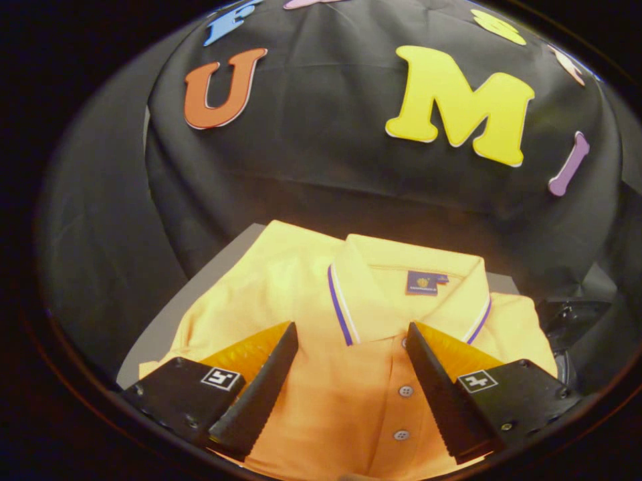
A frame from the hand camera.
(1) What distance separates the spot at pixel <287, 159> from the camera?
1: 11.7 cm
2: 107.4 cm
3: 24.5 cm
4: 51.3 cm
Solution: 4
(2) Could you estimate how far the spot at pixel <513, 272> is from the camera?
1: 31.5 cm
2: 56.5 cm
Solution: 2
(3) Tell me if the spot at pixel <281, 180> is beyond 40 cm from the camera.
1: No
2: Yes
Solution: 2
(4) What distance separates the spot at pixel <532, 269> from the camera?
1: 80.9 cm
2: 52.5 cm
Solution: 2
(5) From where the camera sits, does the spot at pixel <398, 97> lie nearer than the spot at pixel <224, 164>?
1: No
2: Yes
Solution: 2
